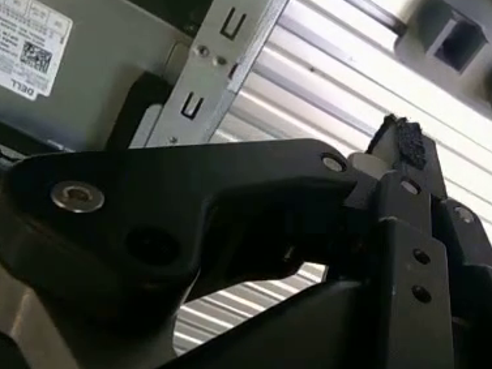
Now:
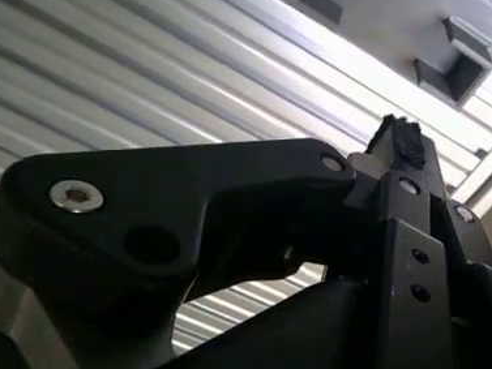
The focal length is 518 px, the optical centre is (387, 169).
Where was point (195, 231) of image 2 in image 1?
on the gripper
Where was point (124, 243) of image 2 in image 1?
on the gripper
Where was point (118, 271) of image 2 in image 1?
on the gripper
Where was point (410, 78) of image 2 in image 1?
out of view
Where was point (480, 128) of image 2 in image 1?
out of view
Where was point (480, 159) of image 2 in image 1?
out of view
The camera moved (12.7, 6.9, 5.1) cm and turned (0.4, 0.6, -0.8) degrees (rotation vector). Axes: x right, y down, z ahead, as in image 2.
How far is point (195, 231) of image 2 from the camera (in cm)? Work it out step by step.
In image 1: it moves with the camera, so can't triangulate
Estimated depth ~ 7.4 cm
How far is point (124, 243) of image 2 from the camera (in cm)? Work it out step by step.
In image 1: it moves with the camera, so can't triangulate
Estimated depth ~ 6.8 cm
